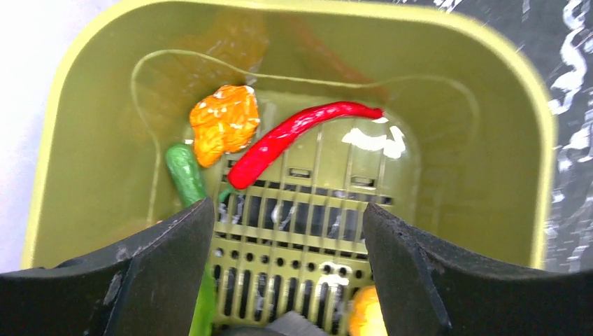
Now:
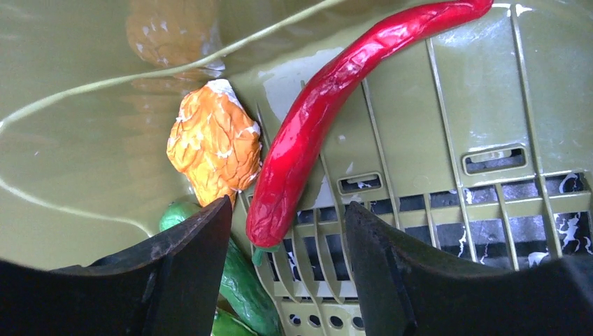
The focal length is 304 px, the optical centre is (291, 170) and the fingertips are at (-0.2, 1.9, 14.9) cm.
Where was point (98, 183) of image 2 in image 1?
[156, 104]
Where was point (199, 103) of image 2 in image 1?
[234, 93]
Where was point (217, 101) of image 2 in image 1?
[248, 97]
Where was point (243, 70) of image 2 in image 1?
[264, 88]
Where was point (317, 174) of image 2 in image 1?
[277, 160]
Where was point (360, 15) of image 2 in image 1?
[334, 94]
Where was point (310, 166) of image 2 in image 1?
[279, 155]
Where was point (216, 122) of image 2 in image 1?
[241, 107]
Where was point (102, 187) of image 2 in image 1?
[155, 108]
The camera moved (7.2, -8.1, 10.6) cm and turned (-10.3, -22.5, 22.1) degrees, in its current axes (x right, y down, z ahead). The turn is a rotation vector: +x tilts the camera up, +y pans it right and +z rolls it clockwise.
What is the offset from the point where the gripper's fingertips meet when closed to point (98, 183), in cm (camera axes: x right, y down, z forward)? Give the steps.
Same point in image 1: (156, 104)
Lens distortion: small
With the camera's turn undone = (156, 104) rotated by (10.3, 22.5, -22.1) degrees = (255, 86)
Shift in x = 255 - 98 = 157 px
Pixels from centre = 255 - 291 = -36 px
Depth = (focal length * move right - pixels from centre * move ahead) / shift = (304 * 7.2 - (-36) * 10.6) / 157 = (2188.8 - (-381.6)) / 157 = 2570.4 / 157 = 16.4 cm
Right of the camera ≈ -10.6 cm
Down from the camera ≈ 0.7 cm
From the fingertips = (right, down, depth) - fingertips = (-10.6, 0.7, 16.4) - (-0.2, 1.9, 14.9) = (-10.4, -1.2, 1.5) cm
Between the fingers? no
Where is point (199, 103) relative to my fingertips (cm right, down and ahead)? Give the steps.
Same point in image 1: (234, 93)
Lens distortion: small
With the camera's turn undone = (234, 93) rotated by (10.3, 22.5, -22.1) degrees = (315, 39)
Shift in x = 315 - 199 = 116 px
Pixels from centre = 315 - 291 = 24 px
Depth = (focal length * move right - pixels from centre * move ahead) / shift = (304 * 7.2 - 24 * 10.6) / 116 = (2188.8 - 254.4) / 116 = 1934.4 / 116 = 16.7 cm
Right of the camera = (x - centre x) * depth / focal length = (199 - 291) * 16.7 / 304 = -5.1 cm
Down from the camera = (y - centre y) * depth / focal length = (103 - 170) * 16.7 / 304 = -3.7 cm
From the fingertips = (right, down, depth) - fingertips = (-5.1, -3.7, 16.7) - (-0.2, 1.9, 14.9) = (-4.9, -5.6, 1.8) cm
Between the fingers? no
